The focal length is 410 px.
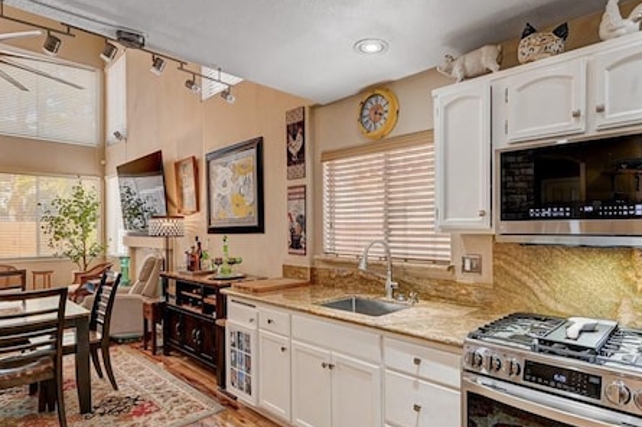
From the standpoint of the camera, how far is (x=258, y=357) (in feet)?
9.72

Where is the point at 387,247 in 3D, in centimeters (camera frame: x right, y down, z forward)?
(46, 23, 279)

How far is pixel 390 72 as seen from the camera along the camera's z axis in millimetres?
2785

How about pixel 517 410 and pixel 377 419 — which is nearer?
pixel 517 410

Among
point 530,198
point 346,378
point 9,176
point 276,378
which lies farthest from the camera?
point 9,176

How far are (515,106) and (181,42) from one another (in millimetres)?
1861

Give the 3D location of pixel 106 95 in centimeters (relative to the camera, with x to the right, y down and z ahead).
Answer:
(-399, -219, 827)

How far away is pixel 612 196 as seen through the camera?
165 centimetres

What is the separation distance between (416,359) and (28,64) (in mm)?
8435

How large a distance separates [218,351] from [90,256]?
17.3 feet

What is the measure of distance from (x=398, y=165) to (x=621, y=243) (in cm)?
157

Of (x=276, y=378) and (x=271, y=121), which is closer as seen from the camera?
(x=276, y=378)

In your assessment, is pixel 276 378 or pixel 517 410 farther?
pixel 276 378

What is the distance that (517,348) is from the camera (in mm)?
1606

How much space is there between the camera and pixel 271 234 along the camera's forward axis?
410 cm

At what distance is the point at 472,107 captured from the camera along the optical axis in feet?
7.12

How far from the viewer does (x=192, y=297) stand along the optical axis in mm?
4213

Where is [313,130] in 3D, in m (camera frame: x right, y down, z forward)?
(-0.05, -0.71, 3.64)

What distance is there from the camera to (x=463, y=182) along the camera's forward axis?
222 centimetres

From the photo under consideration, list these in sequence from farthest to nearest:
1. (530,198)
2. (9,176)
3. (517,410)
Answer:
(9,176)
(530,198)
(517,410)

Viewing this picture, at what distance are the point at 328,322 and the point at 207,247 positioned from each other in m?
3.15

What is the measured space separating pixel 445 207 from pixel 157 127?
5.25 metres

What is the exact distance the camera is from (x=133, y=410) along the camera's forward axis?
10.8 ft
